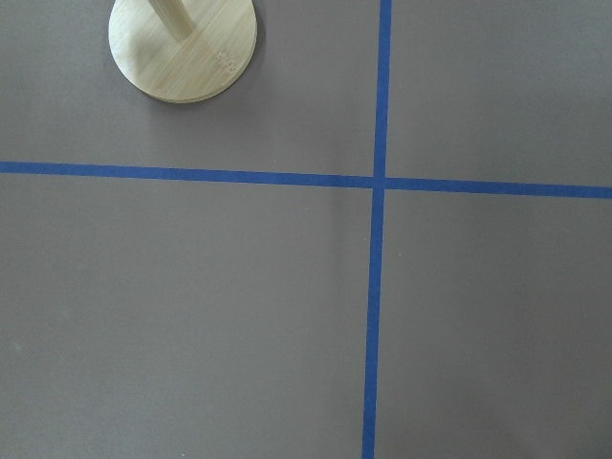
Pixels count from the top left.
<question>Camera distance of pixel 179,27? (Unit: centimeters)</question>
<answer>36.1 cm</answer>
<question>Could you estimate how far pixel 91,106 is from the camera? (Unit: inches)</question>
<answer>15.4 in</answer>
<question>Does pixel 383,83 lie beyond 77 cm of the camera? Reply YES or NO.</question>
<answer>NO</answer>
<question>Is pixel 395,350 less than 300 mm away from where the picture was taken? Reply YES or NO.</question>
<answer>NO</answer>
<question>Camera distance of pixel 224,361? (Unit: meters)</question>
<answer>0.375 m</answer>
